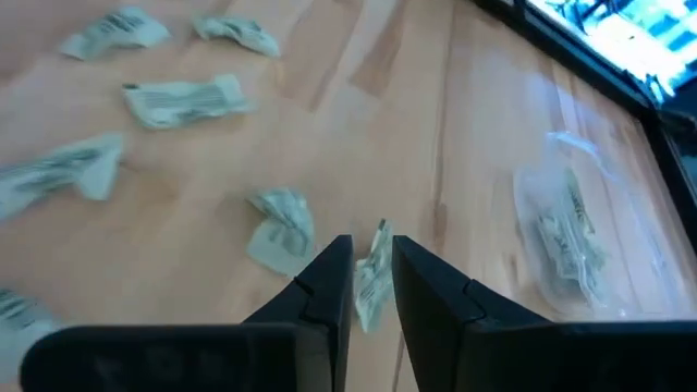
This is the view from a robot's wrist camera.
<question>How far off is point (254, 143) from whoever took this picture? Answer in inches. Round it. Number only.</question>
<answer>8</answer>
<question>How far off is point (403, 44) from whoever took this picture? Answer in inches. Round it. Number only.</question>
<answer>13</answer>
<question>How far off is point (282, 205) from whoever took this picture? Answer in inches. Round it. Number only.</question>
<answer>7</answer>
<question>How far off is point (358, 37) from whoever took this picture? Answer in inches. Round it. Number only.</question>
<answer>12</answer>
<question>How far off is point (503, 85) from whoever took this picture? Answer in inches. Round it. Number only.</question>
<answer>15</answer>
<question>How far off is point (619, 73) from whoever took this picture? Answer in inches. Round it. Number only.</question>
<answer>21</answer>
